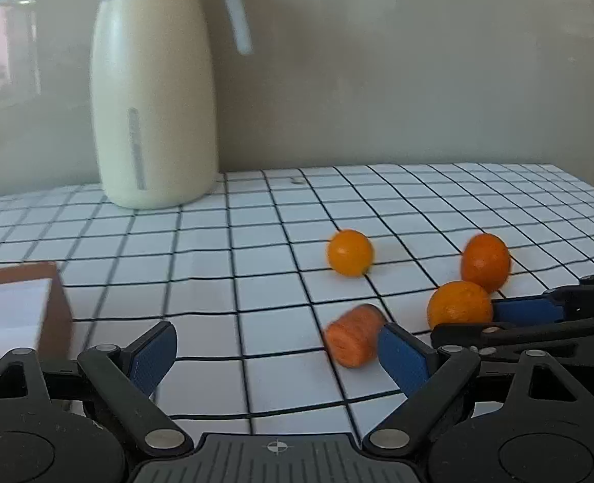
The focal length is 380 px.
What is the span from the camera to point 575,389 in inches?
2.69

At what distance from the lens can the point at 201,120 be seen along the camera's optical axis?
364mm

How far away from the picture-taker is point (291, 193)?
16.28 inches

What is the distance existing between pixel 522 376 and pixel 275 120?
44.4 cm

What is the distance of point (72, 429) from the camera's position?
5.6 centimetres

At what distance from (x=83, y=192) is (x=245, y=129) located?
0.716 feet

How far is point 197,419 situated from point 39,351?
8.1cm

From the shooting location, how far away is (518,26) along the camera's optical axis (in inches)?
18.30

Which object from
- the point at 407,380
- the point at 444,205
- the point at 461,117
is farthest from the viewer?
the point at 461,117

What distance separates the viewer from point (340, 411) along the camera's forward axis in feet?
0.569

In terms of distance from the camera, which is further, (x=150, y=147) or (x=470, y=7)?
(x=470, y=7)

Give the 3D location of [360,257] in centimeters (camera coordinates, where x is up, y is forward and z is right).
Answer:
(-1.1, 26.5, 4.4)

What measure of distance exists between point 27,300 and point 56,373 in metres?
0.156

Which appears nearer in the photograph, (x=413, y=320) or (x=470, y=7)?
(x=413, y=320)

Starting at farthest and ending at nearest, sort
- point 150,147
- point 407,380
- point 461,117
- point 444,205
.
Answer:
point 461,117, point 444,205, point 150,147, point 407,380

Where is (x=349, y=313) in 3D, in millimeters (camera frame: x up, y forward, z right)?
(-38, 200, 28)

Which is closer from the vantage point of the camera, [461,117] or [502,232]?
[502,232]

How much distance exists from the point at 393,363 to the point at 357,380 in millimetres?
75

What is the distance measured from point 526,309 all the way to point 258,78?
393 mm

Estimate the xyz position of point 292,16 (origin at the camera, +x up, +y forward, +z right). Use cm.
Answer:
(27.7, 41.5, -0.3)

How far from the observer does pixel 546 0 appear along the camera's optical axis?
0.447 meters

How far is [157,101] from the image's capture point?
323 mm

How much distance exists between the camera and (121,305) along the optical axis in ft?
0.781
